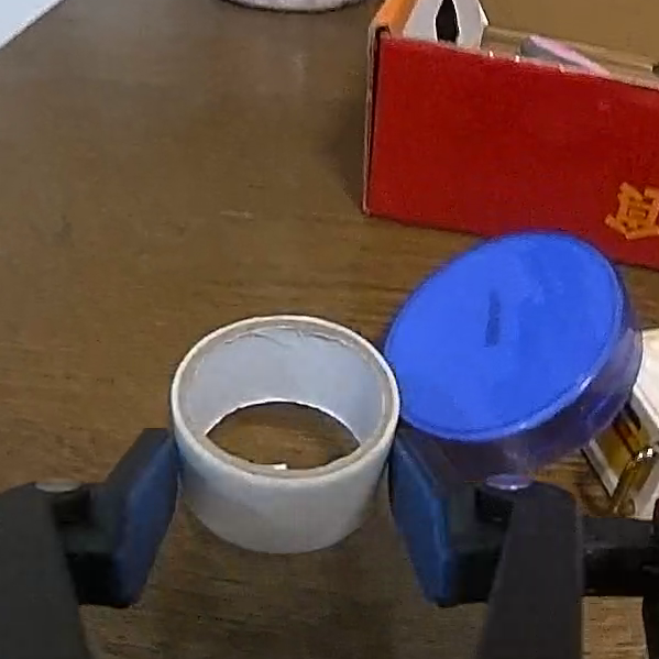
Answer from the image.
Q: Suppose someone mistakenly exchanged the positions of the blue-lidded jar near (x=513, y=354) and the white tape roll. Would the white tape roll end up on the left or right of the blue-lidded jar from this camera's view?
A: Right
Q: After the white tape roll and the blue-lidded jar trade places, the white tape roll ends up on which side of where it started in the image, right or left?
A: Right
